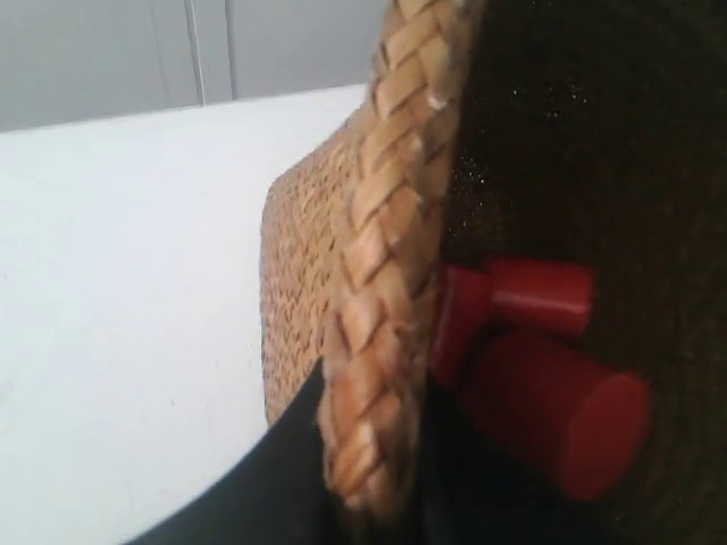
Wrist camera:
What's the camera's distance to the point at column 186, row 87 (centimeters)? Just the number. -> 61.0
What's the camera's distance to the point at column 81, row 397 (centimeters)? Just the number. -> 38.3
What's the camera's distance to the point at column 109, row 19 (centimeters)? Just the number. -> 53.3
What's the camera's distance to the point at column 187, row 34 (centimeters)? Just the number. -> 57.3
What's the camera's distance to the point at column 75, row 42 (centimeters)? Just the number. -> 53.4
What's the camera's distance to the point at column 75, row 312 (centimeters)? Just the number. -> 43.2
